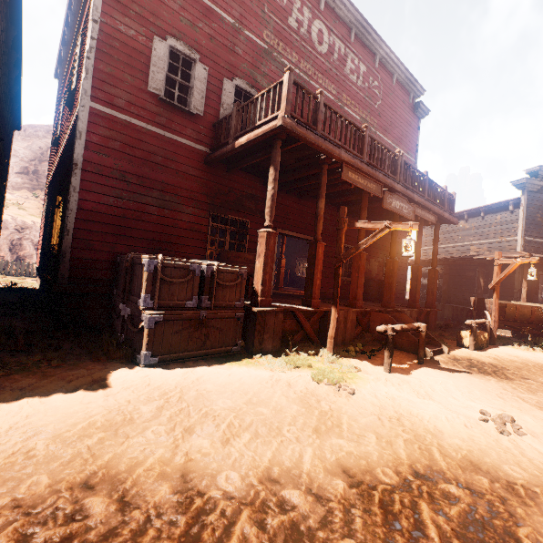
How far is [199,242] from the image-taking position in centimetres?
819

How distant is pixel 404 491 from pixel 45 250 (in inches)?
483

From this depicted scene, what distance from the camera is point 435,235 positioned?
12438 mm

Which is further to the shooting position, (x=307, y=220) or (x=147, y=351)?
(x=307, y=220)

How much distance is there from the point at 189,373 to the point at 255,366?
119 cm

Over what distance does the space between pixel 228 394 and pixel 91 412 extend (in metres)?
1.60

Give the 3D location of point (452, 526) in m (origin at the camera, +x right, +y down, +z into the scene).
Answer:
(1.31, 1.85, 2.15)

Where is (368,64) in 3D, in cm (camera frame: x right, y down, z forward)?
(442, -946, 1315)

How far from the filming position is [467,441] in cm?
340

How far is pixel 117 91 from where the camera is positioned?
21.9 feet

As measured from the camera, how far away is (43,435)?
271 cm

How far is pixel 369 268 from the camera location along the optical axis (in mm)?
14031

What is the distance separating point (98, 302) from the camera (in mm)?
6760

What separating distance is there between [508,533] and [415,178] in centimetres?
981

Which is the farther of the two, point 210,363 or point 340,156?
point 340,156

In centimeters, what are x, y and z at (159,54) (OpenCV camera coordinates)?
(-278, -541, 715)

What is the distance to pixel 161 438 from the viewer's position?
285cm

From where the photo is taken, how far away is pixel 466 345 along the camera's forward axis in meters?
9.39

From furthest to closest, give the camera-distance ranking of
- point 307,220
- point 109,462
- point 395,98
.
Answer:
1. point 395,98
2. point 307,220
3. point 109,462

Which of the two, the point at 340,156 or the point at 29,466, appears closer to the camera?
the point at 29,466

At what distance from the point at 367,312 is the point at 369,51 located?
12.1 metres

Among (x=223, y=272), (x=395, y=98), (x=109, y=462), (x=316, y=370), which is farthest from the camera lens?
(x=395, y=98)

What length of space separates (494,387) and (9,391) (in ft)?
25.1
